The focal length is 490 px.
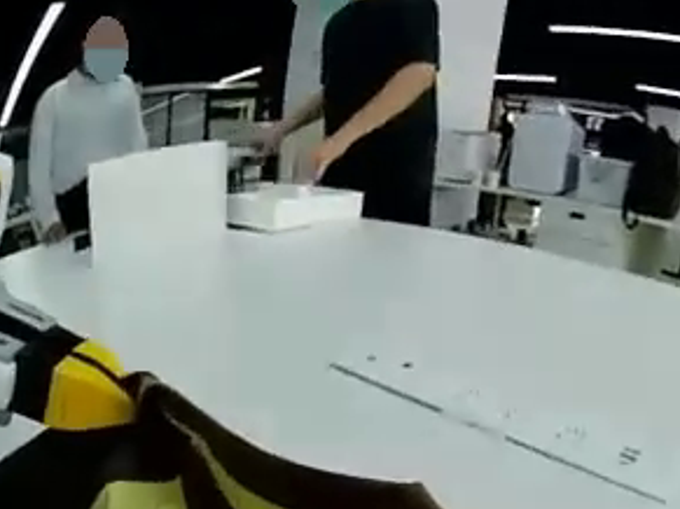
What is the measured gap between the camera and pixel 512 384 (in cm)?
37.5

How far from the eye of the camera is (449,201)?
2.77 meters

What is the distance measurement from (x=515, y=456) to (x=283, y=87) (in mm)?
3305

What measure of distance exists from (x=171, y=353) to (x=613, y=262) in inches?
78.35

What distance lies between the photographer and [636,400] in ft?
1.10

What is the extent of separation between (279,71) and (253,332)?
10.338 ft

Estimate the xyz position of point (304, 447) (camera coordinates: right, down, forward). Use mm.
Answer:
(-27, 122, 307)

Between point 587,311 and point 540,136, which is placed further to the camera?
point 540,136

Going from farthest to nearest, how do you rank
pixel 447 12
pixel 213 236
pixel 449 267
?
pixel 447 12
pixel 213 236
pixel 449 267

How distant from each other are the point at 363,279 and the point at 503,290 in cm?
19.4

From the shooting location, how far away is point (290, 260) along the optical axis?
829 millimetres

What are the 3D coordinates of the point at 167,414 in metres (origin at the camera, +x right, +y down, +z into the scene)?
(-0.079, 0.061, 0.201)

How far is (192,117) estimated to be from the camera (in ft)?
20.34

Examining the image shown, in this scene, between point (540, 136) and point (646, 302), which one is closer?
point (646, 302)

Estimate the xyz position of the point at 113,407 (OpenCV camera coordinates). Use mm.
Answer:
(-109, 58, 206)

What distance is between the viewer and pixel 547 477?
0.25 metres

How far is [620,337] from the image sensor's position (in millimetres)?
474

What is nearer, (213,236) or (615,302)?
(615,302)

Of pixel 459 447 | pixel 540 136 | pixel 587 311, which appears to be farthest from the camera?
pixel 540 136

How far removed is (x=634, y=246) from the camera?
1998 millimetres

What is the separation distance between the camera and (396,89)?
4.078 feet

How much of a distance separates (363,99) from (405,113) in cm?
12.8

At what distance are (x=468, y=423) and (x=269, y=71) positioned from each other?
3.45 m
